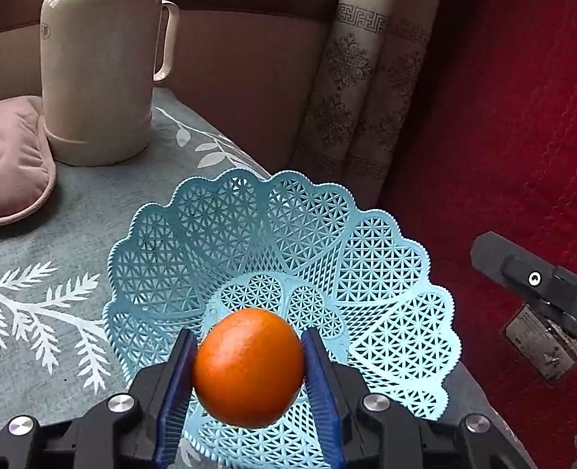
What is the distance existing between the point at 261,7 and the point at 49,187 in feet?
1.95

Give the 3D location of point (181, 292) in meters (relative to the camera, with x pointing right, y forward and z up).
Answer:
(-0.070, 0.219, -0.038)

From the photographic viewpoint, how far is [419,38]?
28.57 inches

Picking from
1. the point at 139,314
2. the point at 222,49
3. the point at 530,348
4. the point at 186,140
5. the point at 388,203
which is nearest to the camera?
the point at 139,314

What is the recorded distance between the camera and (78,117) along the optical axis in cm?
27.1

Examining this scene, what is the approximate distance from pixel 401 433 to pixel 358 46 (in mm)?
825

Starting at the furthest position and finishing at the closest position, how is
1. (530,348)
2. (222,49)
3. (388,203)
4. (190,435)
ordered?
(388,203) > (530,348) > (222,49) > (190,435)

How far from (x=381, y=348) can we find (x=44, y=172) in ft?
1.00

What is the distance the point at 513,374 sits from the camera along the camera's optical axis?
0.82 metres

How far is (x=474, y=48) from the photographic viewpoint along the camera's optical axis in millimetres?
730

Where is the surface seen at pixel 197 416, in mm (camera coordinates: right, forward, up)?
(-41, 143, -86)

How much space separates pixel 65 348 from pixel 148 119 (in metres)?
0.26

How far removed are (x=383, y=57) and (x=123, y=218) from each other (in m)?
0.74

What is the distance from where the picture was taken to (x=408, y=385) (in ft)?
0.63

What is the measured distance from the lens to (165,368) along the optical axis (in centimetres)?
8.7

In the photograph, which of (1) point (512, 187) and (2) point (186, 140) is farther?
(1) point (512, 187)

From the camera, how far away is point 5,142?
227 mm

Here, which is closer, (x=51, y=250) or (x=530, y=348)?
(x=51, y=250)

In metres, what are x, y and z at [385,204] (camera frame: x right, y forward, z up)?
(0.306, 1.060, 0.096)

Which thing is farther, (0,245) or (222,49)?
(222,49)

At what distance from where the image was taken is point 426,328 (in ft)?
0.72

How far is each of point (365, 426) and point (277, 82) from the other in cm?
82.8

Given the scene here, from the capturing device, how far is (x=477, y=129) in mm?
800
